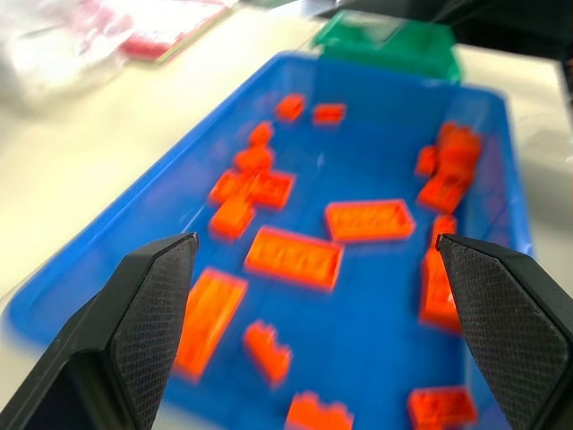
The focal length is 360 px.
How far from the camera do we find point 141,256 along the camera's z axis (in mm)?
75

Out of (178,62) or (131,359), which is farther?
(178,62)

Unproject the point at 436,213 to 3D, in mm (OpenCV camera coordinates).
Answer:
(121, -3, 286)

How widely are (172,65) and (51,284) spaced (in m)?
0.419

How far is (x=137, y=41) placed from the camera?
0.499m

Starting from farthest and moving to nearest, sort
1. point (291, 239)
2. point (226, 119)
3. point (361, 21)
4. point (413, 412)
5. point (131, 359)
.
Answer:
point (361, 21) > point (226, 119) > point (291, 239) > point (413, 412) > point (131, 359)

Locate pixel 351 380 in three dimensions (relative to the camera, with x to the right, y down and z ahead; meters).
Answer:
(0.035, 0.090, 0.193)

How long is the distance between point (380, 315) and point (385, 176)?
14.1 centimetres

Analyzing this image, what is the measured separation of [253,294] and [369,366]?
0.267 feet

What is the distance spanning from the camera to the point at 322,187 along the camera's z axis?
0.999 ft

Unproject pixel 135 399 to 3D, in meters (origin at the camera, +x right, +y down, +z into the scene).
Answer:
(-0.027, 0.032, 0.062)

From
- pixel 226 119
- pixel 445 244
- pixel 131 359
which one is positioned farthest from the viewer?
pixel 226 119

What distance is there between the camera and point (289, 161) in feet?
1.078

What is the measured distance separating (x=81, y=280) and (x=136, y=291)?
0.456 ft

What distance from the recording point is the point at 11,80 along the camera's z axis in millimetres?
360

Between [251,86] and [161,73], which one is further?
[161,73]

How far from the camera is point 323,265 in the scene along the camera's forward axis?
23.3 cm

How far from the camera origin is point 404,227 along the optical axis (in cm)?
25.8

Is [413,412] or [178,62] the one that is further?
[178,62]

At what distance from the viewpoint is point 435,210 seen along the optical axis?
0.288 m

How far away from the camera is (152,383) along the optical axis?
0.223 feet

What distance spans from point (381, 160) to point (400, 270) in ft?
0.419

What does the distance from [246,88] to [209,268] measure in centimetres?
17.1
